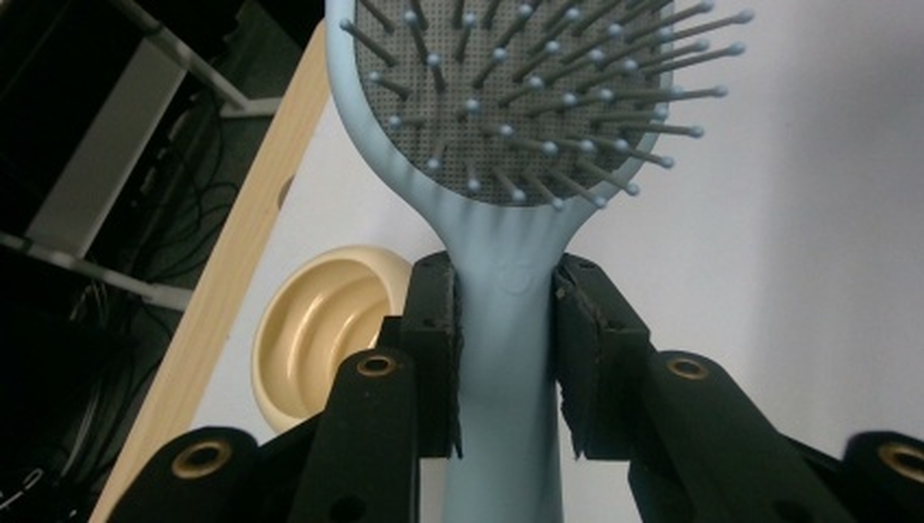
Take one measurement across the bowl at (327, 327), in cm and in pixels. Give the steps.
Actual span ≈ 9.4 cm
Opposite edges: (256, 402), (382, 249)
Span in the image = sqrt((382 - 256)^2 + (402 - 249)^2) = 198 px
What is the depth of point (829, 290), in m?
0.235
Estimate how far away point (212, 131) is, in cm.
184.9
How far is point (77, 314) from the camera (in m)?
1.492
